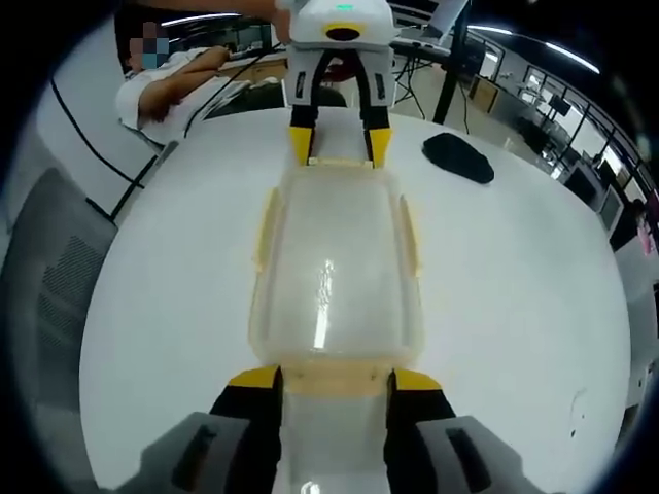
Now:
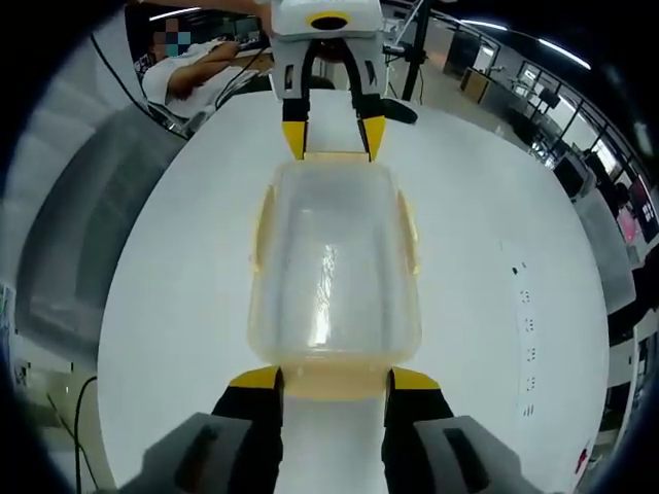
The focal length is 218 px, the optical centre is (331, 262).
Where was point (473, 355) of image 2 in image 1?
out of view
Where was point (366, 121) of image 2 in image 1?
moved
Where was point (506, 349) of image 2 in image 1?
out of view
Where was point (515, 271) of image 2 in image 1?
out of view
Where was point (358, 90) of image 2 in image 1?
moved
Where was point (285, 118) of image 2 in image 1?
moved
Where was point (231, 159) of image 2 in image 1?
[165, 294]
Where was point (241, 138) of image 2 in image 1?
[186, 230]
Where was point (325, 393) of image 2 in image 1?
moved
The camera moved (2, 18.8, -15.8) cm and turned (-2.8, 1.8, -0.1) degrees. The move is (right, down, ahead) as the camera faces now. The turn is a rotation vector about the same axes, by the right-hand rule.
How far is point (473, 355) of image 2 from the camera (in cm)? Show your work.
In image 1: out of view, so can't triangulate
Depth by eye: about 18.1 cm
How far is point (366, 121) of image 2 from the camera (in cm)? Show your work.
In image 1: it moved, so can't triangulate
Depth by eye: about 16.0 cm
